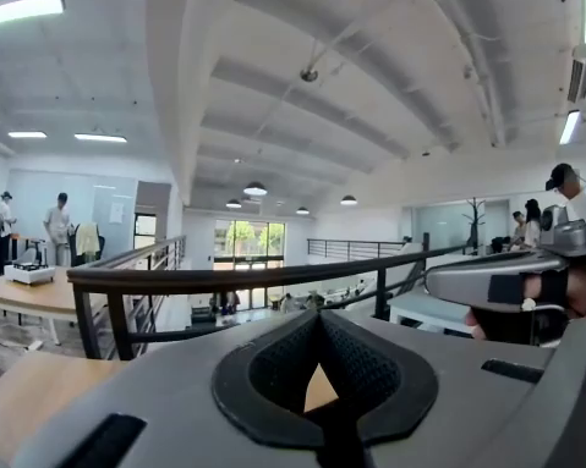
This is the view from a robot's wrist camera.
Given the point at (209,259) and the point at (438,227), return the one closer to the camera.
The point at (438,227)
How far does the point at (346,174) lie from the point of view of this shot, in meters?
~6.65 meters
Taking depth into account, what's the distance between the point at (346,174) and the point at (209,259), in meters?
~6.20 meters
i need the depth for the point at (164,97)
(in meters)
~1.11 meters
Compare the depth of the point at (410,81) and the point at (421,339); which is closer to the camera?
The point at (421,339)
I'd like the distance from the camera to the point at (406,193). (in meters)
~5.07 meters
So how far is the point at (421,339) from the point at (438,227), in meters?
~6.84 meters
